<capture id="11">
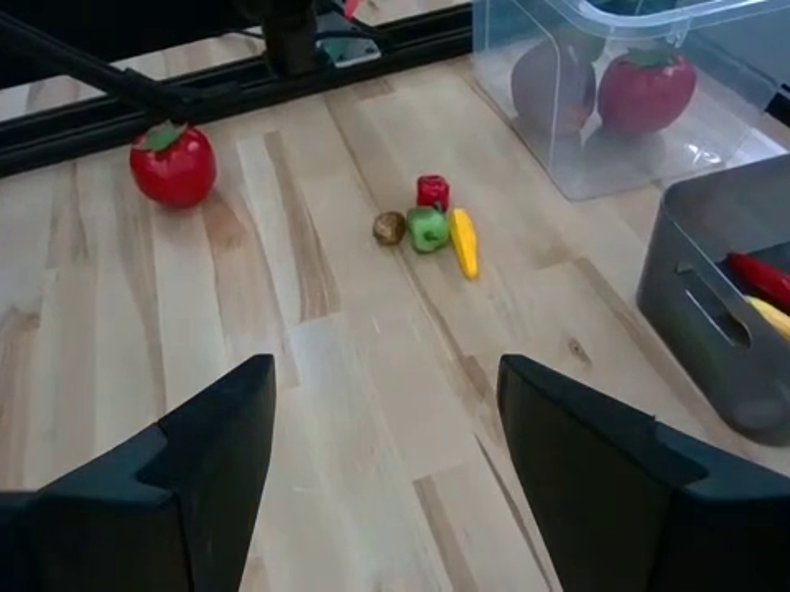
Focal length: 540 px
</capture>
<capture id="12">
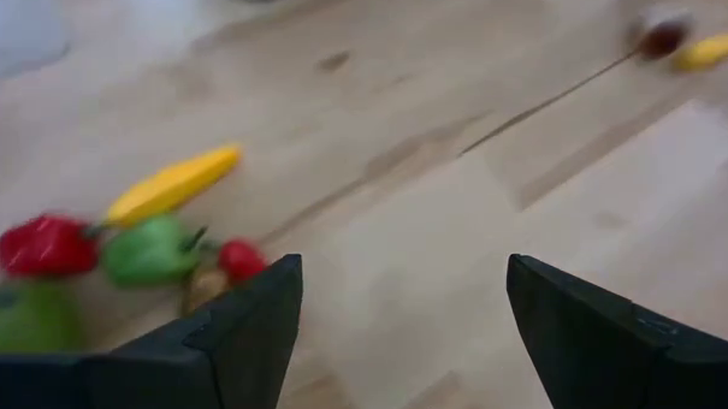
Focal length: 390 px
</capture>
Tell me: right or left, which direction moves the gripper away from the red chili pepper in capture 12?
right

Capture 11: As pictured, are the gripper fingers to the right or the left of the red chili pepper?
left

